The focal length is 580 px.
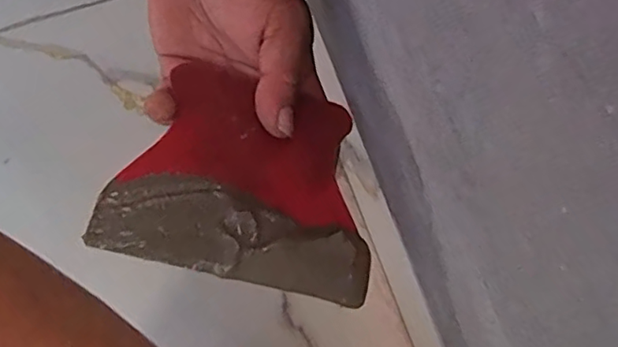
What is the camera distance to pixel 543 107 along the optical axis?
14.4 cm

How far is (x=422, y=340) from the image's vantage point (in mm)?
410

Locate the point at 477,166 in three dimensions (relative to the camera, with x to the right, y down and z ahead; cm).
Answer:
(5.6, -0.2, 19.4)

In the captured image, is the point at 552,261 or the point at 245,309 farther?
the point at 245,309

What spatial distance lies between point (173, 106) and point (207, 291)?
183mm

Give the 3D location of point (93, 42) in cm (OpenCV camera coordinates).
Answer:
(-17.6, -10.7, 47.7)

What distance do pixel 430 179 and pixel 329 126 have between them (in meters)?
0.084

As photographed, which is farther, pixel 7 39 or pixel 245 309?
pixel 7 39

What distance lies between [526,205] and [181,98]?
0.185 m

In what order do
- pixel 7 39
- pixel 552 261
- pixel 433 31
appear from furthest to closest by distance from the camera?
1. pixel 7 39
2. pixel 433 31
3. pixel 552 261

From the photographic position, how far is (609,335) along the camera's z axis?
14.9 centimetres

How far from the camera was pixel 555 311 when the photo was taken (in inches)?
6.83

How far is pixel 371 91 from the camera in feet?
0.961

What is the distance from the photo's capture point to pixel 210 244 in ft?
0.854

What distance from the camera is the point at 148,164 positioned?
10.78 inches

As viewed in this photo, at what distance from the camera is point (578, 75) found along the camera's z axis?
12.7cm

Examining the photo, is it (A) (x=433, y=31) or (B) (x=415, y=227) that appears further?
(B) (x=415, y=227)

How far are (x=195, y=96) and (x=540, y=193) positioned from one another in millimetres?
189

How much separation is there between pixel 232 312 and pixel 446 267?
21.0cm

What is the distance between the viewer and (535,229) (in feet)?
0.550

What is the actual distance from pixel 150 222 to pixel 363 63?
12.9 centimetres

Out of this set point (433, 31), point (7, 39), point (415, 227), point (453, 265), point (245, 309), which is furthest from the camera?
point (7, 39)

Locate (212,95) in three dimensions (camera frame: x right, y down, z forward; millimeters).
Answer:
(-50, -40, 301)
